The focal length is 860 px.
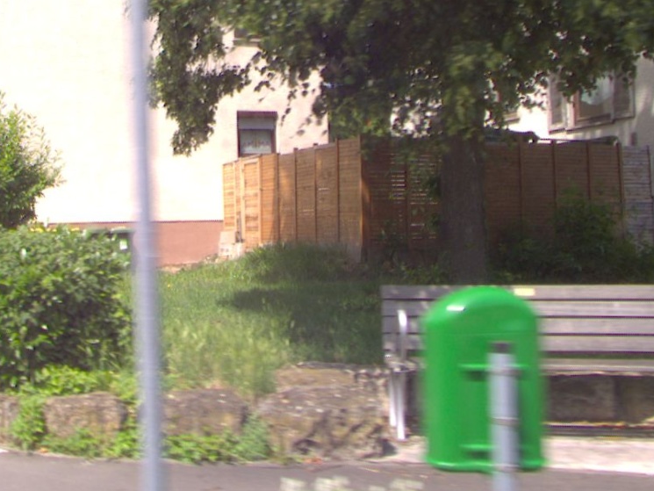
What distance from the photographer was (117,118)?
18.4m

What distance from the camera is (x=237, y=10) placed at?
5727mm

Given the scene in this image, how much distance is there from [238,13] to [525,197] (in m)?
10.5

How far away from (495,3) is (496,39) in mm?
304

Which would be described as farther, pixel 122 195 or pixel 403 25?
pixel 122 195

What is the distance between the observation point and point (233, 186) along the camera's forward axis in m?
18.8

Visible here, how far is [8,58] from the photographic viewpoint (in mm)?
17379

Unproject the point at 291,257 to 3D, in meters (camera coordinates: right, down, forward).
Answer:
(-0.63, 0.20, 14.42)

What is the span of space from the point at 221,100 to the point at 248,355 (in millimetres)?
3555

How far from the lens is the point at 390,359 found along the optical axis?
7.34 meters

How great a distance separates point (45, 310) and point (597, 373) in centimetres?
365

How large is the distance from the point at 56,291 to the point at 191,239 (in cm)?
1348

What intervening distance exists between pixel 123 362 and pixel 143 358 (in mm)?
304

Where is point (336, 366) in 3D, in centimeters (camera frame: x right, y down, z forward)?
(6, 92, 699)

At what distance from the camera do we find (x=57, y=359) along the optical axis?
5904 mm

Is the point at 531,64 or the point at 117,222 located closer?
the point at 531,64

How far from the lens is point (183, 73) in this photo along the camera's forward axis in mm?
8367

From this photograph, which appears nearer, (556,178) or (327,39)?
(327,39)

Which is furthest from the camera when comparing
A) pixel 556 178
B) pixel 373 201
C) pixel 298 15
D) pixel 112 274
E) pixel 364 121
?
pixel 556 178

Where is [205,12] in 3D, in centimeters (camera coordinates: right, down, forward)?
(-81, -150, 571)

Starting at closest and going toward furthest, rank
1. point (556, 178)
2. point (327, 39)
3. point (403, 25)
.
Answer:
point (327, 39) < point (403, 25) < point (556, 178)

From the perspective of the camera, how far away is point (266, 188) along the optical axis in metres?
17.3

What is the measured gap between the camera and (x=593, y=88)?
899 cm
